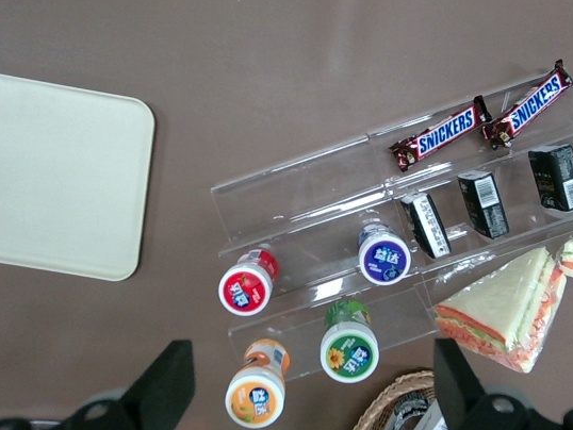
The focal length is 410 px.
Query: I need to know whether the green gum is less than 53 cm from the hand's fingertips. Return a boolean.
Result: true
Query: Along the hand's own axes, what displacement gets it to the orange-lidded bottle? Measure in centimetres.
Result: 7.2 cm to the left, 15.5 cm down and 20.9 cm forward
